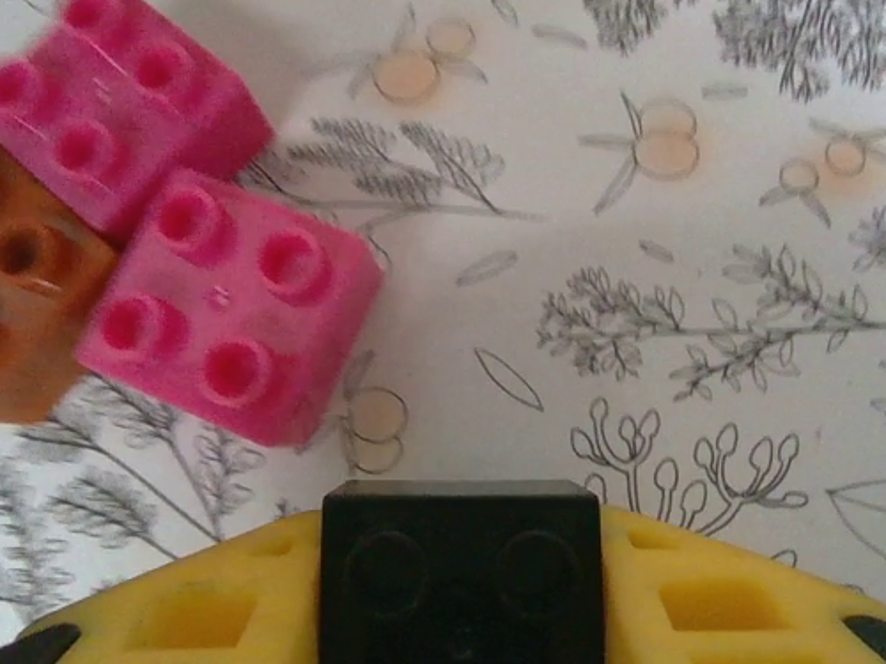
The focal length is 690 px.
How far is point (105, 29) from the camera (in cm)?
10.5
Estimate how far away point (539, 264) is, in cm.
11.6
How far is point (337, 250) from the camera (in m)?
0.10
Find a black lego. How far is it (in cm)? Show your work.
Pixel: (459, 569)
Edge pixels: (319, 595), (603, 595)
Size in pixels = 603 − 319 = 284 px
True size ≈ 3.2 cm
Depth = focal length × true size ÷ size in pixels = 690 × 3.2 ÷ 284 = 7.8 cm
